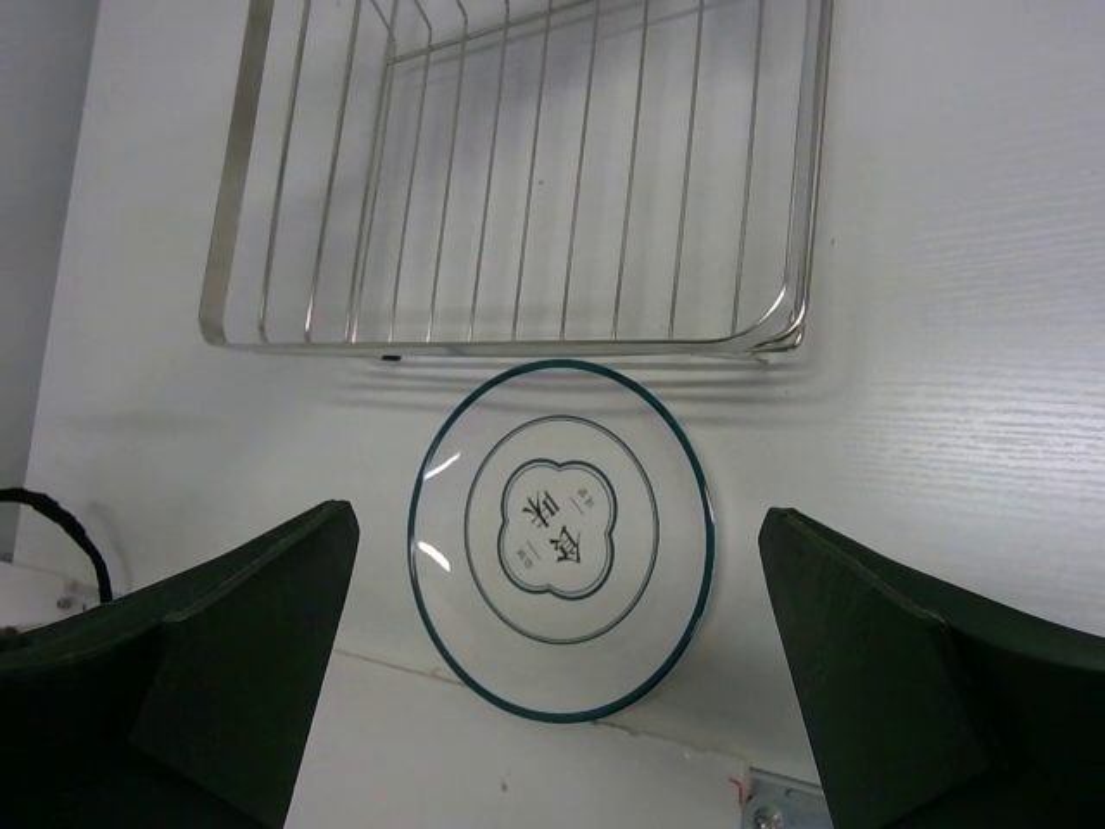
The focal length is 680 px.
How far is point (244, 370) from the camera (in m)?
0.51
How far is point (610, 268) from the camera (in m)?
0.36
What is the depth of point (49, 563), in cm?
62.9
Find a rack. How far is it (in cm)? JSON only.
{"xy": [461, 177], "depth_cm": 42.1}
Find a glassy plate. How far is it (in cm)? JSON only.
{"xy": [561, 517], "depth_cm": 35.0}
